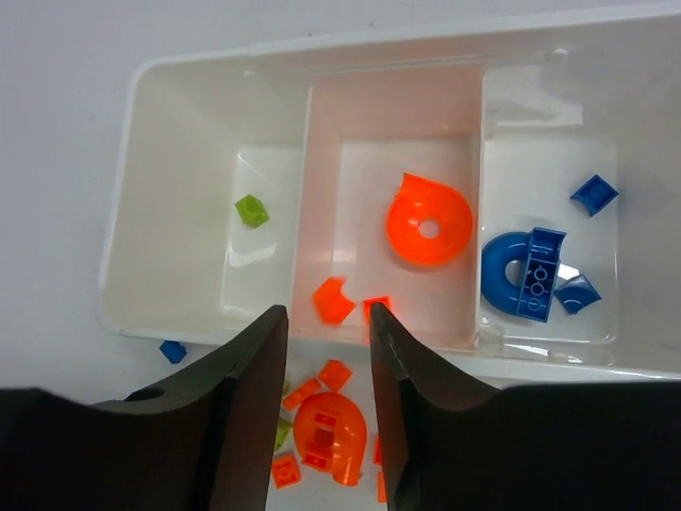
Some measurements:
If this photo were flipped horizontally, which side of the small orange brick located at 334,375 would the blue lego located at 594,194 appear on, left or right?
left

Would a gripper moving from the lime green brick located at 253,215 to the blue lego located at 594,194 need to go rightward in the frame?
yes

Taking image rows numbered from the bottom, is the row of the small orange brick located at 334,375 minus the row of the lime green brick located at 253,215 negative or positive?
negative

